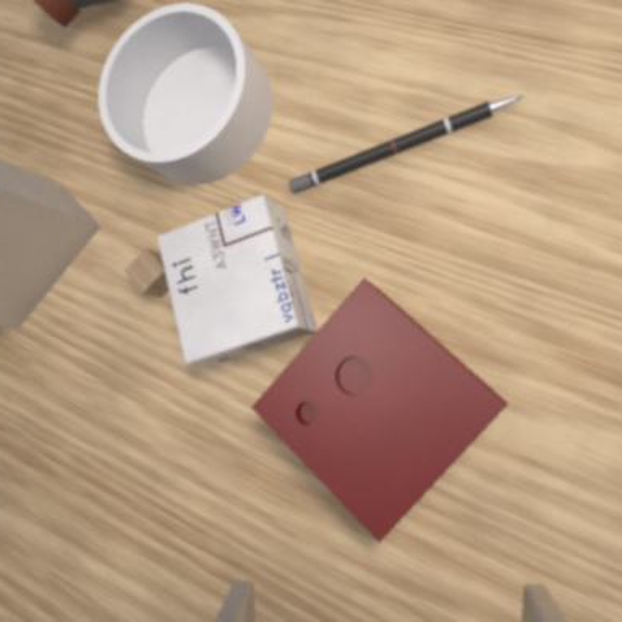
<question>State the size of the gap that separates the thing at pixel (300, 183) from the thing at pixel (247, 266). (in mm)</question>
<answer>Approx. 10 mm.</answer>
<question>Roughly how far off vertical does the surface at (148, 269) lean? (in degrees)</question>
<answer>Approx. 89°.</answer>
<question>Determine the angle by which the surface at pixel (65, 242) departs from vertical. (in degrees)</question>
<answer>Approx. 0°.</answer>
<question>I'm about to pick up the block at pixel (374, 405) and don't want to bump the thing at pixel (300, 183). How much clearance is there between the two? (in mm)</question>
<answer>Approx. 63 mm.</answer>
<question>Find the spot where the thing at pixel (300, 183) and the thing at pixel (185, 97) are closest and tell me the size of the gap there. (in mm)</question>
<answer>Approx. 30 mm.</answer>
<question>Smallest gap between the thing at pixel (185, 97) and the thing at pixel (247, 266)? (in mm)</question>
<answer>Approx. 31 mm.</answer>
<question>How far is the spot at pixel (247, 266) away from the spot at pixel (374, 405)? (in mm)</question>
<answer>Approx. 92 mm.</answer>
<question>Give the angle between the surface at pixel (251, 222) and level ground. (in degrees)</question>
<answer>Approx. 0°.</answer>
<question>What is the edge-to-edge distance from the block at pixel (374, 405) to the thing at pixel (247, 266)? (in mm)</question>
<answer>Approx. 10 mm.</answer>
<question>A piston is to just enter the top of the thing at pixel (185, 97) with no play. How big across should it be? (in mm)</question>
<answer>Approx. 76 mm.</answer>
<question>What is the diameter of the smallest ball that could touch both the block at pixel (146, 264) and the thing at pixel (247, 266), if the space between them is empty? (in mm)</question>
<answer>Approx. 6 mm.</answer>
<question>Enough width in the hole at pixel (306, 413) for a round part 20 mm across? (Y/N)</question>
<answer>N.</answer>
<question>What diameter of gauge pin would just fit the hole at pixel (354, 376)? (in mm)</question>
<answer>Approx. 17 mm.</answer>
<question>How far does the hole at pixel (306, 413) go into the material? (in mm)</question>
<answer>Approx. 7 mm.</answer>
